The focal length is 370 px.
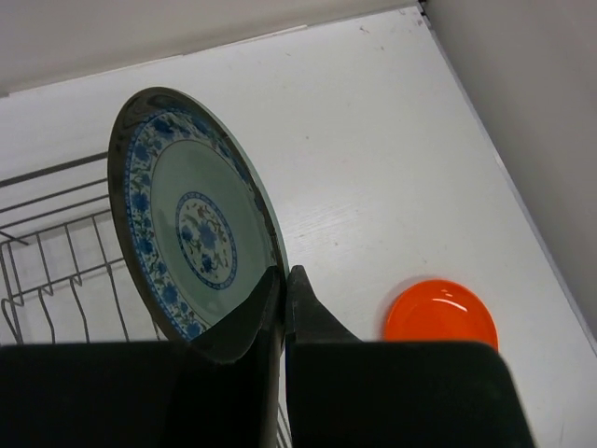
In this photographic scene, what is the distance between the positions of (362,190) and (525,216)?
0.25 meters

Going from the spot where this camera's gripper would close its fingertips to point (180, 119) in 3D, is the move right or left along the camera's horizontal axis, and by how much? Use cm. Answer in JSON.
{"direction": "left", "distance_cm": 4.9}

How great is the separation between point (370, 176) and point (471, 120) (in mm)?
197

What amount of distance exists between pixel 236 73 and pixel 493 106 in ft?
1.31

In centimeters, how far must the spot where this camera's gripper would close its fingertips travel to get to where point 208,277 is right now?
6.0

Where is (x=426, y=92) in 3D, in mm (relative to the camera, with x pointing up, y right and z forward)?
(207, 195, 566)

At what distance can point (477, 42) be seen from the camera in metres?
0.58

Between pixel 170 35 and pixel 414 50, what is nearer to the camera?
pixel 170 35

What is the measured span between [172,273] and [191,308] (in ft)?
0.07

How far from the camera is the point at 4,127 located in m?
0.46

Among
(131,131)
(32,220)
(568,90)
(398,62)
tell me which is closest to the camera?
(131,131)

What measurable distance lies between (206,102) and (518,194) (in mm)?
475

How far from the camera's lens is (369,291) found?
1.562 feet

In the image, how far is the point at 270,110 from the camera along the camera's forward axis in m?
0.52

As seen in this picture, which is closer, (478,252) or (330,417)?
(330,417)

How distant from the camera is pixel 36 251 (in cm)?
42.9

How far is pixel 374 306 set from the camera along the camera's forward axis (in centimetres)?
47.2

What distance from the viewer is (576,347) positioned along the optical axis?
499 mm

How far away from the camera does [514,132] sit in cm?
56.4

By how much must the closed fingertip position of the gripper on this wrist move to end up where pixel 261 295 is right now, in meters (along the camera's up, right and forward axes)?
(-0.001, -0.006, -0.041)

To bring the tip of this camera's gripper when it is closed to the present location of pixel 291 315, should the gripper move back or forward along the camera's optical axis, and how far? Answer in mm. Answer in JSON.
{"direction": "back", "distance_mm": 57}

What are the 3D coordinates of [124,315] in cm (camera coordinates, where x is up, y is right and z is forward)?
(-10.3, -20.5, 42.7)

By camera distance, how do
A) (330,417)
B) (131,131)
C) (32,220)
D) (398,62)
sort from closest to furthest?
(330,417), (131,131), (32,220), (398,62)

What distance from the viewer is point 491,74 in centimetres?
57.3

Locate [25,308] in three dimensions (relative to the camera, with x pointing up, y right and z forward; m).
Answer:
(-0.093, -0.312, 0.413)

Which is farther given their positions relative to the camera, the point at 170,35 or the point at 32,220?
the point at 170,35

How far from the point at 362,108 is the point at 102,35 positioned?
355 mm
